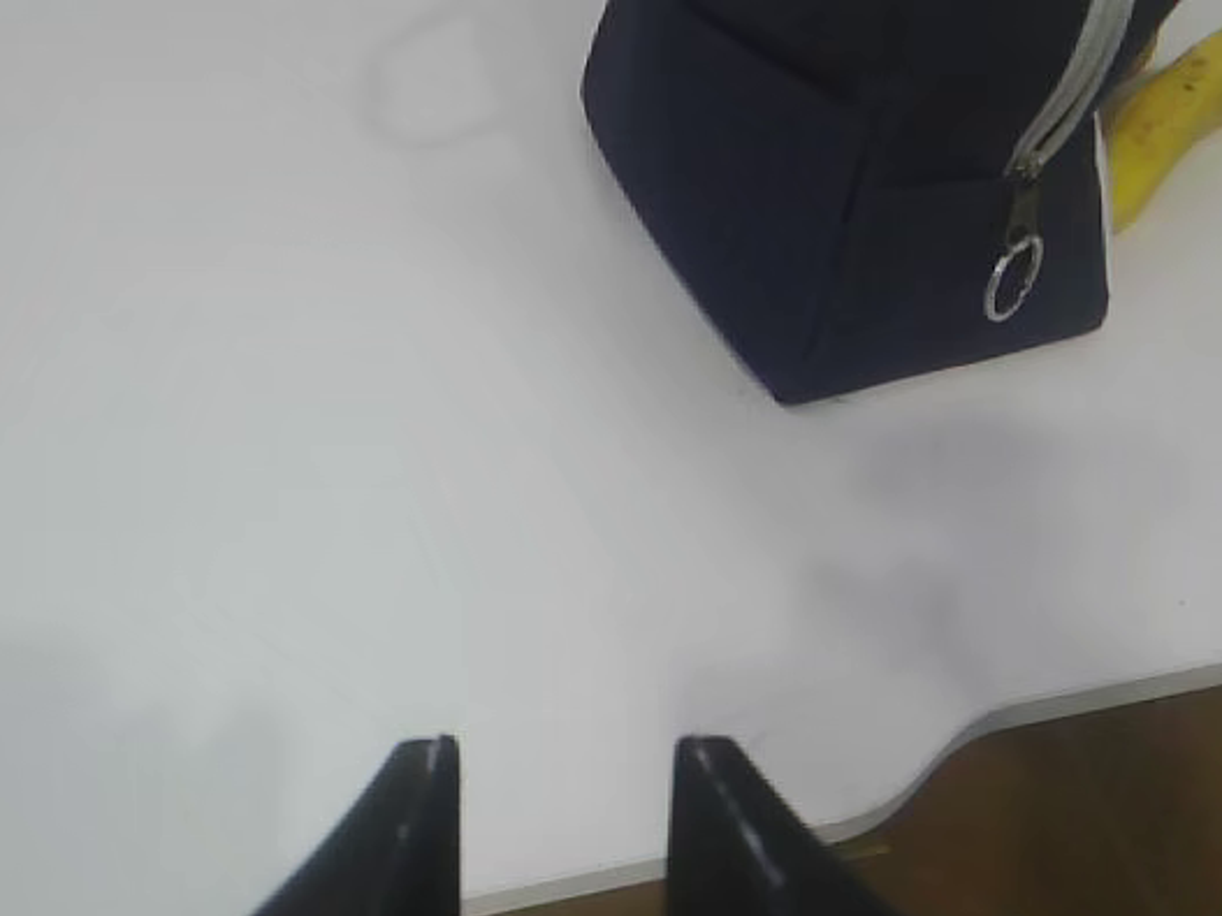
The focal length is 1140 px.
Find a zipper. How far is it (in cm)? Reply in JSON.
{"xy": [1065, 110], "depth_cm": 36.6}
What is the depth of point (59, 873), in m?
0.363
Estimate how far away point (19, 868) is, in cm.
36.5
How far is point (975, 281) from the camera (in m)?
0.413
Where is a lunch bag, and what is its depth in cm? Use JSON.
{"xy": [863, 179], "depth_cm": 36.9}
